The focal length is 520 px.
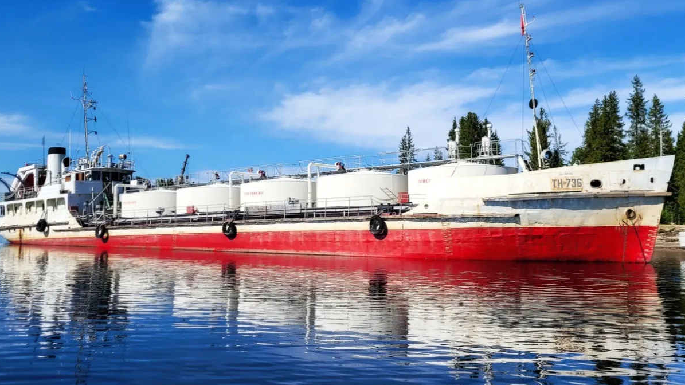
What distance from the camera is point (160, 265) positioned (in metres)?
32.0

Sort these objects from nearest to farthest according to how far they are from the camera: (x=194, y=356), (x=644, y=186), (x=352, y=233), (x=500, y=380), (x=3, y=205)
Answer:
1. (x=500, y=380)
2. (x=194, y=356)
3. (x=644, y=186)
4. (x=352, y=233)
5. (x=3, y=205)

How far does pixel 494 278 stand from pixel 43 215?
54.7 metres

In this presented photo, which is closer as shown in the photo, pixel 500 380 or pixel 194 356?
pixel 500 380

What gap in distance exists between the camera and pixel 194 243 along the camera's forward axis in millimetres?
43899

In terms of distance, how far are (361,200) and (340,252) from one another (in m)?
4.12

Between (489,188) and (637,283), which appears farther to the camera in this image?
(489,188)

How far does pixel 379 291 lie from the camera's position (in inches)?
743

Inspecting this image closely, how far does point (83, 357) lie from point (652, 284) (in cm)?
1996

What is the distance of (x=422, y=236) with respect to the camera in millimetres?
31159

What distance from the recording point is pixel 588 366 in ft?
30.5

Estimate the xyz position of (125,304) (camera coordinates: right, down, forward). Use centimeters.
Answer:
(-703, 363, 1694)

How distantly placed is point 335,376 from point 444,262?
21.7 m

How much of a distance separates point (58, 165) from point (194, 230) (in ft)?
90.7

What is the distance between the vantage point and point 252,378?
875 cm

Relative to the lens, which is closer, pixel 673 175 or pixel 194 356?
pixel 194 356

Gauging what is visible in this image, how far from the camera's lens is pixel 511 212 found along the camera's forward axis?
28.6 metres

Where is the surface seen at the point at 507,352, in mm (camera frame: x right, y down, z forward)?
(3261, 3164, 10302)

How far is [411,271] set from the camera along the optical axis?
25557mm

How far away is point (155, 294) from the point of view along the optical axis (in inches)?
753

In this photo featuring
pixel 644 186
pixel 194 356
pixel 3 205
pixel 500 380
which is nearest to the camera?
pixel 500 380

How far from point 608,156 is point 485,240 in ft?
152

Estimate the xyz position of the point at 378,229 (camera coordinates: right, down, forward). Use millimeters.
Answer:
(2232, 2284, 32165)
